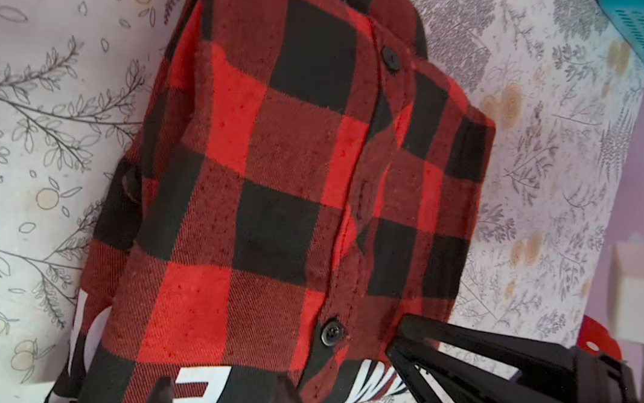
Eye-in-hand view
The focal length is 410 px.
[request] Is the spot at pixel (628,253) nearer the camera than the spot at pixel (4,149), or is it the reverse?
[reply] spot at pixel (4,149)
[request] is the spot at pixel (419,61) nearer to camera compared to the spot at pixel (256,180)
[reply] no
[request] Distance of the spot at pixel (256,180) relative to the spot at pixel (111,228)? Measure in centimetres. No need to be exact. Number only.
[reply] 7
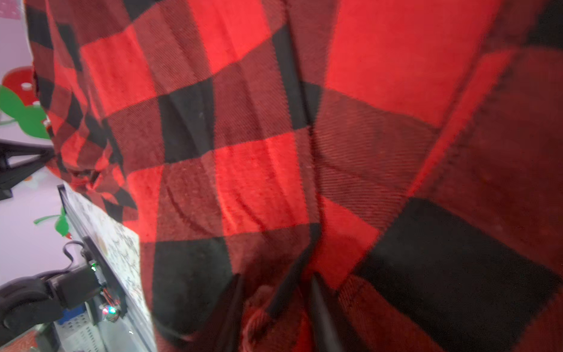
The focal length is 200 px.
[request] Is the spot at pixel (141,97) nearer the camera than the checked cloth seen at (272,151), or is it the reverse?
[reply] checked cloth seen at (272,151)
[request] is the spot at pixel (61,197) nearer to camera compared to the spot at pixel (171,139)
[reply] no
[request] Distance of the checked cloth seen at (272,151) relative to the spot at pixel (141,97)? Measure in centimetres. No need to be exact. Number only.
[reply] 8
